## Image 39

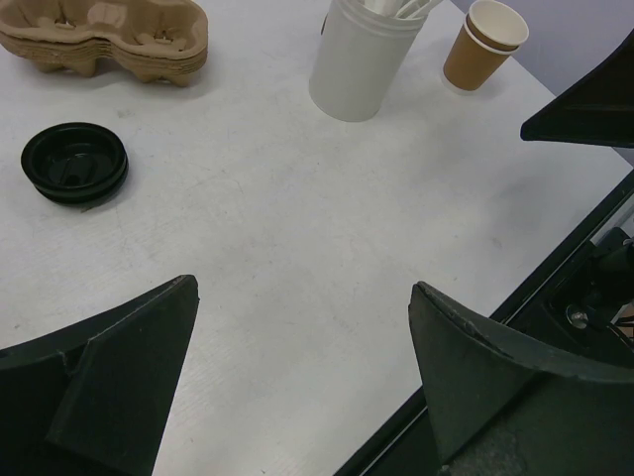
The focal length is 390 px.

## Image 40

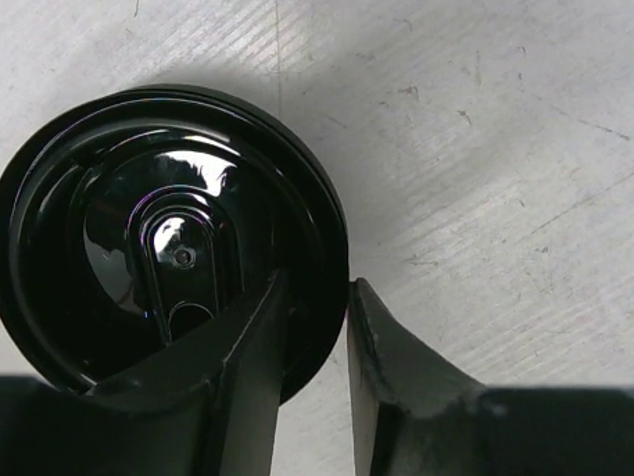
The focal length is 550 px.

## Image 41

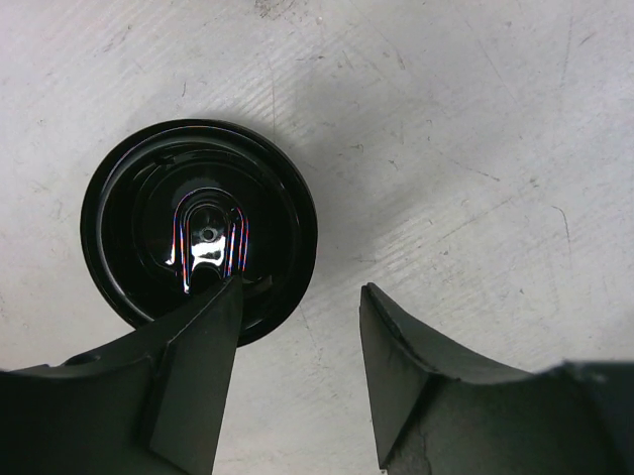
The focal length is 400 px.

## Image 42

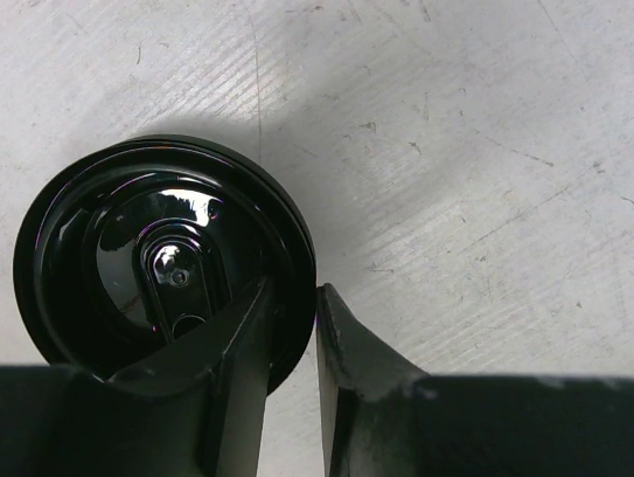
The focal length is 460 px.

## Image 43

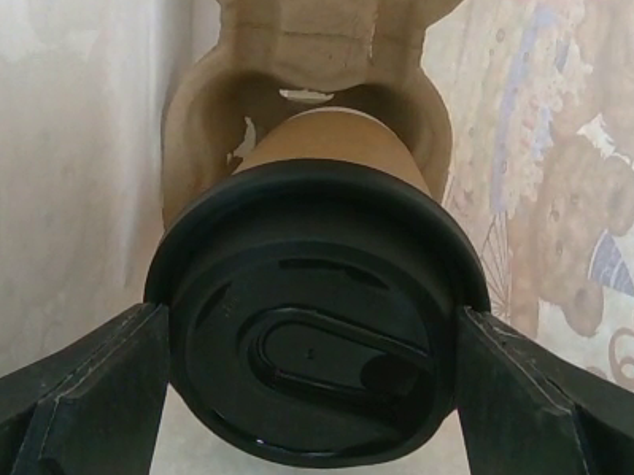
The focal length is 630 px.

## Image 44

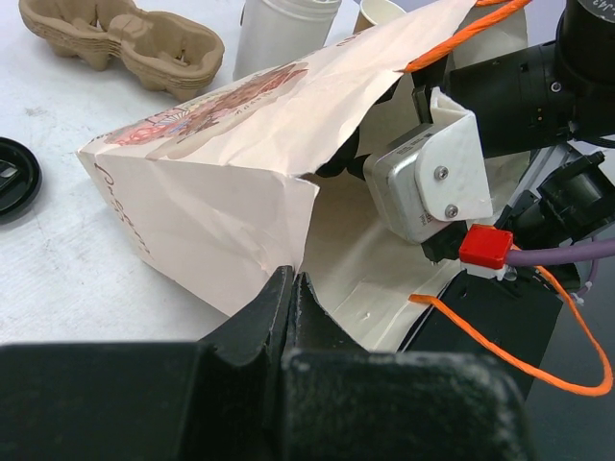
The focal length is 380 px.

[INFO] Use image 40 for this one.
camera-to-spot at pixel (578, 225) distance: 16.3 cm
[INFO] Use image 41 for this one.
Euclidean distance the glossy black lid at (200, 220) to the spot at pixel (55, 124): 8.4 cm
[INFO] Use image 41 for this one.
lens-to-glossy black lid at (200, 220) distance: 15.5 cm
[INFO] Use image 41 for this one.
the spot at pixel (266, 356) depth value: 20.6 cm
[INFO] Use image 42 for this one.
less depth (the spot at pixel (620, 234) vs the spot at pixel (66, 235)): the spot at pixel (66, 235)
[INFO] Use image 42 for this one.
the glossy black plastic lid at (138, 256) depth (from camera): 15.0 cm
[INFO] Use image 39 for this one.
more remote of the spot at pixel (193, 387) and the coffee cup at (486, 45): the coffee cup at (486, 45)
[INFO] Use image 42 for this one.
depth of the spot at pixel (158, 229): 14.8 cm
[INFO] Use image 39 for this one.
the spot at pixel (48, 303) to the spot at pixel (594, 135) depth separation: 7.0 cm
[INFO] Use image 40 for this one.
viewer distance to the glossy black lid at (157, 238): 15.0 cm
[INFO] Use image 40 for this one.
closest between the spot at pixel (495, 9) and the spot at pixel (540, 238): the spot at pixel (495, 9)
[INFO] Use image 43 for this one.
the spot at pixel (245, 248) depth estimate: 13.3 cm
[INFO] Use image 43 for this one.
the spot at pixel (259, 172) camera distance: 14.0 cm
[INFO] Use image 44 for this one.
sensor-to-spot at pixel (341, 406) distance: 3.0 cm
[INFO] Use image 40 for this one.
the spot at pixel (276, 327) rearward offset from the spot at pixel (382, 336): 2.7 cm
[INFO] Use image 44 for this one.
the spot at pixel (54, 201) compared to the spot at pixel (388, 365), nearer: the spot at pixel (388, 365)
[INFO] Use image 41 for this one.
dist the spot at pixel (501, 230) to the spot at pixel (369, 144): 7.4 cm
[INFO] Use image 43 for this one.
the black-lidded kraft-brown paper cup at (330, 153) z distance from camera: 15.0 cm
